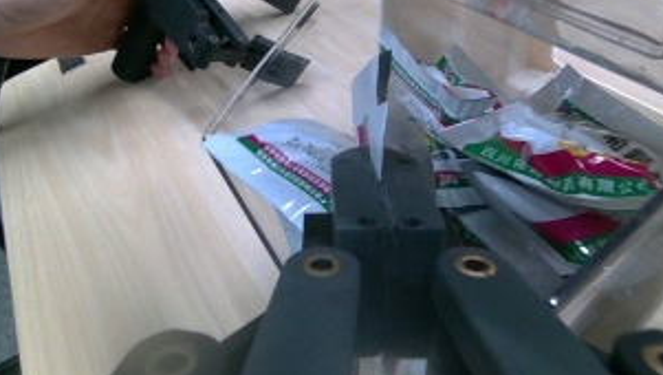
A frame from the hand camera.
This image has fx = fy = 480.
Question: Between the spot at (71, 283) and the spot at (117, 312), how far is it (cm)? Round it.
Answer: around 4cm

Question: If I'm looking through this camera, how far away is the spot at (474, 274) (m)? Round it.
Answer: around 0.07m

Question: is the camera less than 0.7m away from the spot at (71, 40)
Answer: yes

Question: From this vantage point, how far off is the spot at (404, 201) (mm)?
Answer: around 89mm

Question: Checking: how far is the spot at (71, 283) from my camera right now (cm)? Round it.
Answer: around 25cm

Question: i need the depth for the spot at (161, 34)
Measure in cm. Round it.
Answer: around 33cm

